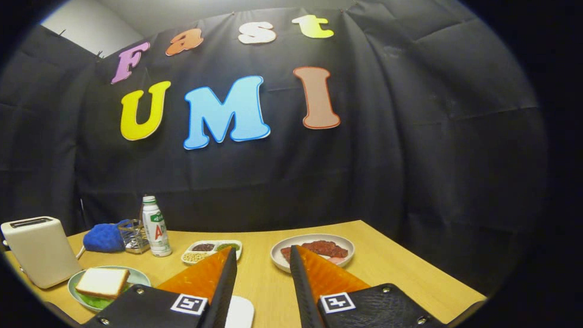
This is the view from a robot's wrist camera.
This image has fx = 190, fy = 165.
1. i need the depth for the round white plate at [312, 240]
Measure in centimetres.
49.3 cm
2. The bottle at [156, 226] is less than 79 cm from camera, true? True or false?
true
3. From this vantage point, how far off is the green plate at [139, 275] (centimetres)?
24.9 cm
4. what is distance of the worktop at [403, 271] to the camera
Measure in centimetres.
28.2 cm
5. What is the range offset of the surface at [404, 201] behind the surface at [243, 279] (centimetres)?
36.3 cm
